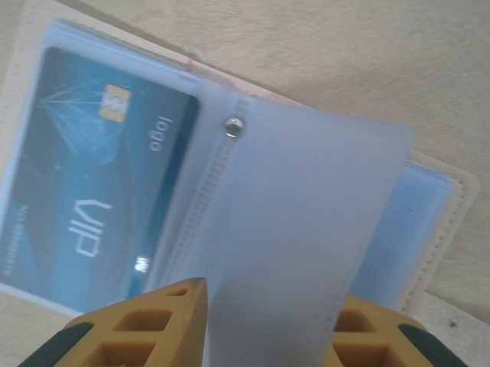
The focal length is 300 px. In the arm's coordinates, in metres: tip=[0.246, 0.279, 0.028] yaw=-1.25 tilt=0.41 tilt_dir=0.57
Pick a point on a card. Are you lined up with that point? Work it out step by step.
Card: pixel (109, 130)
Where the gripper would land: (249, 273)
Gap right in the picture: about -0.050 m
Gap up in the picture: about 0.051 m
Picture right, in the arm's axes = (cos(yaw), sin(yaw)) = (cos(-1.25), sin(-1.25)) = (0.315, -0.949)
Picture up, in the arm's axes = (-sin(yaw), cos(yaw)) = (0.949, 0.315)
Move = gap right * picture right + gap up * picture up = -0.050 * (0.315, -0.949) + 0.051 * (0.949, 0.315) = (0.033, 0.064) m
Goal = tip + move = (0.246, 0.279) + (0.033, 0.064) = (0.279, 0.343) m
Length of the move = sqrt(0.033^2 + 0.064^2) = 0.072 m
Lined up (within 0.02 m)? 0.072 >= 0.02, so no
